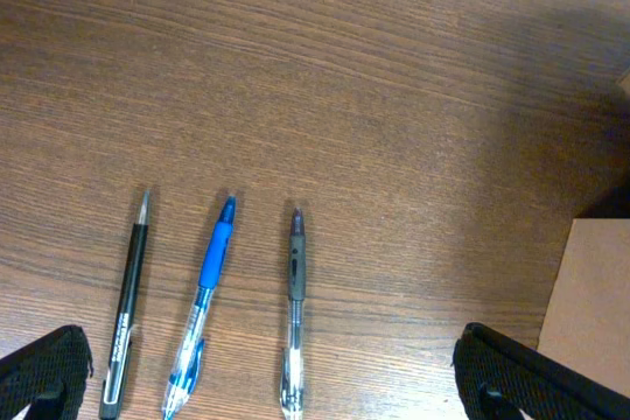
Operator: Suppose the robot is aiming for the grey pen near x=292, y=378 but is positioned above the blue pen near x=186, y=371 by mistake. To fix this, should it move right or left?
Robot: right
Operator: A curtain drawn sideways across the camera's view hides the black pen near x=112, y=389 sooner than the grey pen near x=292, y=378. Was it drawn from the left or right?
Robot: left
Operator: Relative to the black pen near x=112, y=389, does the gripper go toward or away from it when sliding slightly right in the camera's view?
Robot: away from
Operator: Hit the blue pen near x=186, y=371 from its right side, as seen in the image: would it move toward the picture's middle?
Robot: no
